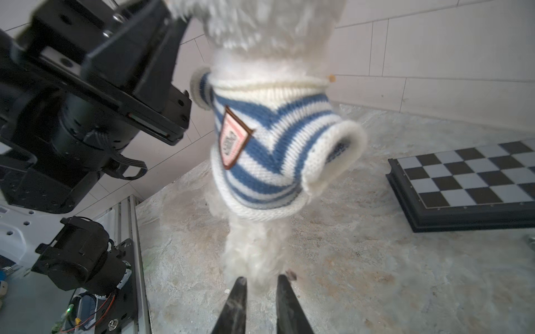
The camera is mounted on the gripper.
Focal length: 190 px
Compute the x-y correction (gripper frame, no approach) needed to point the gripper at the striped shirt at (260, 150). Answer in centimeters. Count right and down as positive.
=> [0.3, -5.4]
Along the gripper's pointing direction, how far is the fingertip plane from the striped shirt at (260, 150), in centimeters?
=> 3.8
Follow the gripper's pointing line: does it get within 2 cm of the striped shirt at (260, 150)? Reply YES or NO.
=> NO
